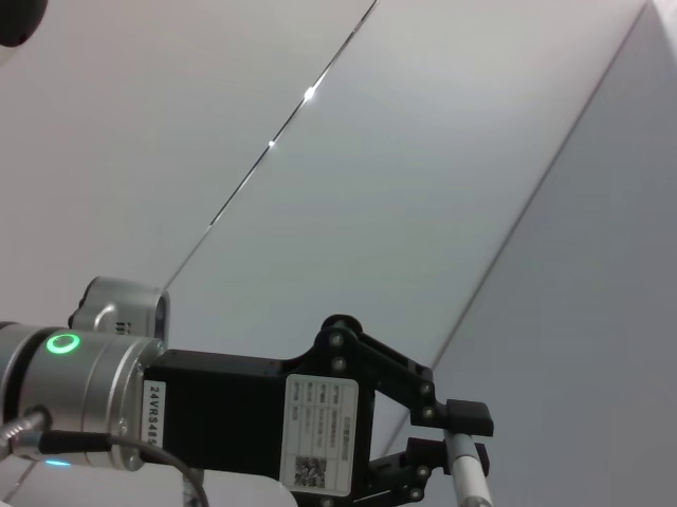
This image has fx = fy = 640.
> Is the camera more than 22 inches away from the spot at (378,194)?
Yes.
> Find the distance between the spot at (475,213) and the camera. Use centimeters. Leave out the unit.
91.9
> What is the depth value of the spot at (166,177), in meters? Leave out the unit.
0.742
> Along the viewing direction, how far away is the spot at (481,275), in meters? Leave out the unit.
0.917
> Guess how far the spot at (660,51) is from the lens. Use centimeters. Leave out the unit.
95.4
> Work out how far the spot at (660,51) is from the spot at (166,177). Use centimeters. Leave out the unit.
73.5
